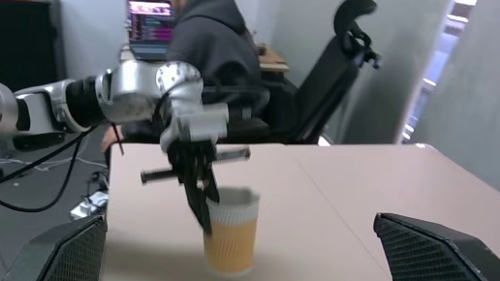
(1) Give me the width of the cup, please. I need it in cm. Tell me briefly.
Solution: Approximately 5 cm.
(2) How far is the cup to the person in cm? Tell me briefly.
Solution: Approximately 96 cm.
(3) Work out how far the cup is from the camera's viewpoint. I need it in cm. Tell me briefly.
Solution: Somewhere near 42 cm.
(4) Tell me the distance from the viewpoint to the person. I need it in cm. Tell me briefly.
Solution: Around 122 cm.
